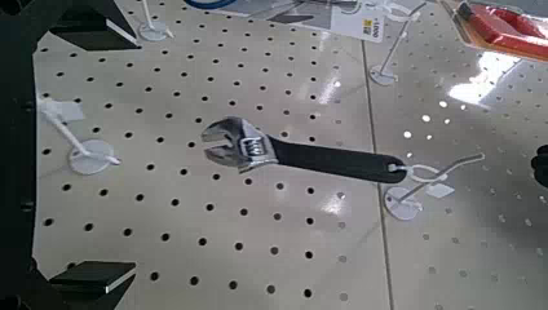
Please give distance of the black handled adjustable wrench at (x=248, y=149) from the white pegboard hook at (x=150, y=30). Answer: Around 235 mm
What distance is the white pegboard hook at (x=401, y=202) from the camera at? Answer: Around 266 mm
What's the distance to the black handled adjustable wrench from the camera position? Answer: Around 191 mm
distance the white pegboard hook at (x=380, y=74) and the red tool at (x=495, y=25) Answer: Around 119 mm
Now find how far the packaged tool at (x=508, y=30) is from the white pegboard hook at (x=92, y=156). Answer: Around 412 mm
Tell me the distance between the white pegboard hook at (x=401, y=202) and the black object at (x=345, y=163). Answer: Around 107 mm
